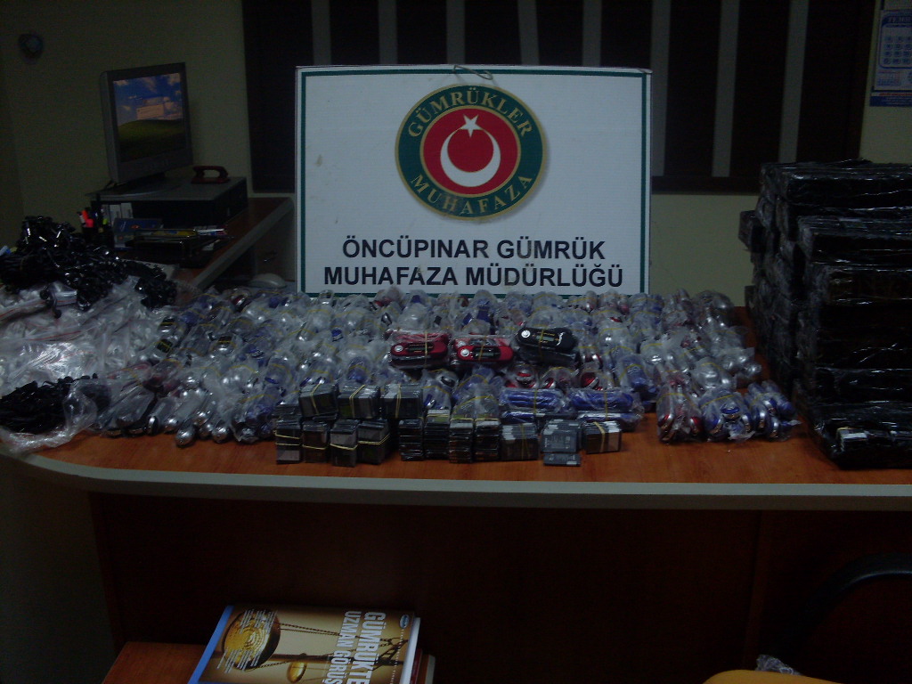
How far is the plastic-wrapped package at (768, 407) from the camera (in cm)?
150.2
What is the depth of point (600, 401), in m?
1.480
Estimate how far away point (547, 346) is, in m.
1.648
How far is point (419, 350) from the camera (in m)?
1.638
